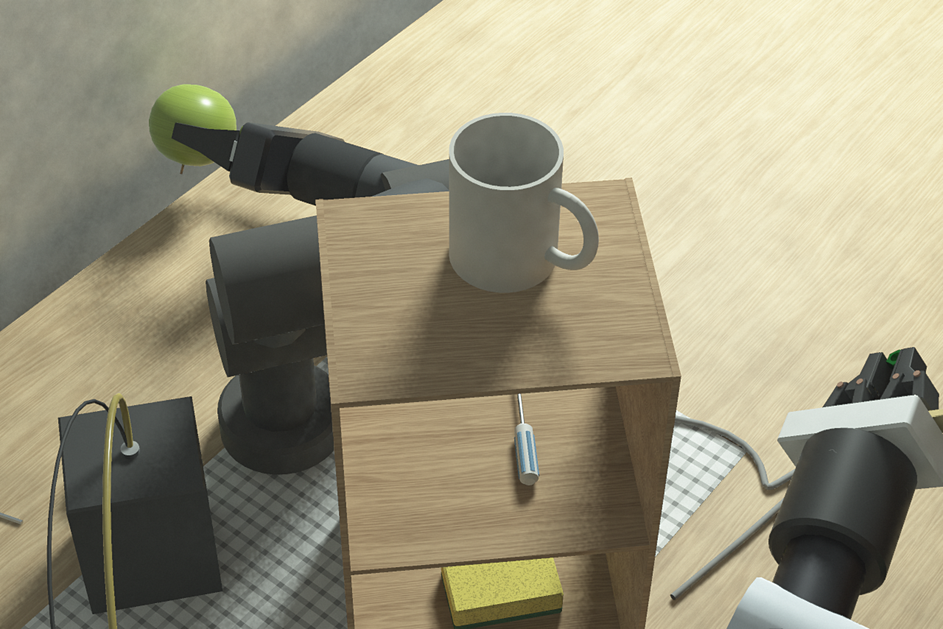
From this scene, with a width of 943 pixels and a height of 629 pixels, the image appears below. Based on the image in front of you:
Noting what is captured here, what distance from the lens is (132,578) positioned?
4.815 feet

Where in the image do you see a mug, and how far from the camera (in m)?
(514, 218), 1.173 m

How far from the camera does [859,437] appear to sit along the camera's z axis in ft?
3.700

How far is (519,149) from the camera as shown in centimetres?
122.3

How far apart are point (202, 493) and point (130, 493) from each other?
0.054 m

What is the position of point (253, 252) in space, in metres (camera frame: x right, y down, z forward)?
(-0.162, -0.046, 1.356)

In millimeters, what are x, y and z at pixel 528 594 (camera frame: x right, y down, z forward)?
(46, 226, 1472)

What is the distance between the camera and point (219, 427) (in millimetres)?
1599

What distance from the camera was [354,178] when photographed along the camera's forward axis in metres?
1.657

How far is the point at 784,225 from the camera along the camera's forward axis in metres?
1.809

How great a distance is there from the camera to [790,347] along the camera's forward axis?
1.700 m

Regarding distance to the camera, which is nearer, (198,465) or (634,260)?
(634,260)

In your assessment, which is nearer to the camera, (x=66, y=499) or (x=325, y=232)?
(x=325, y=232)

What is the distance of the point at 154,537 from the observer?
1434 mm

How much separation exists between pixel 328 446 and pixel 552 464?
297 mm

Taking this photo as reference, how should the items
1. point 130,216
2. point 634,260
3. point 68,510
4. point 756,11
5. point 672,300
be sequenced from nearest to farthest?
point 634,260 < point 68,510 < point 672,300 < point 130,216 < point 756,11

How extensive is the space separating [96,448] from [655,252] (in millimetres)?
611

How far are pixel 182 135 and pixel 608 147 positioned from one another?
17.59 inches
